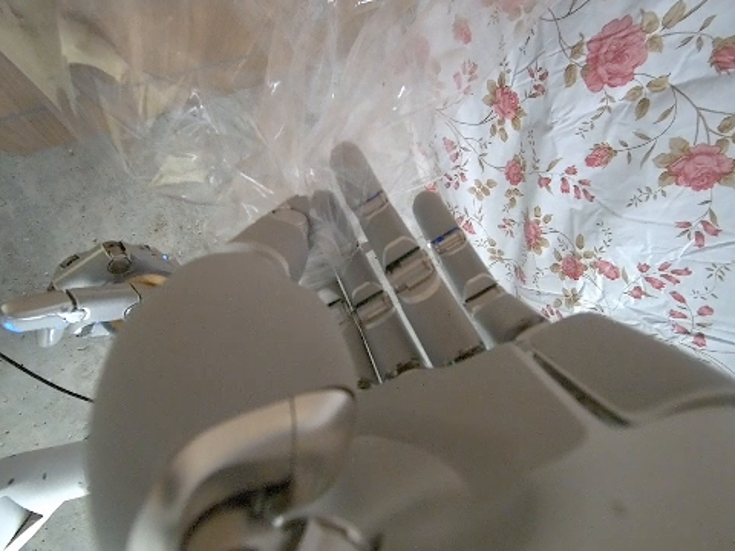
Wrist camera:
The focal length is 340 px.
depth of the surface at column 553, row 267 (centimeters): 72.3
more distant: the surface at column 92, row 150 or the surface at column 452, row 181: surface at column 452, row 181
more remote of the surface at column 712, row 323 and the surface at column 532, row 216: surface at column 532, row 216
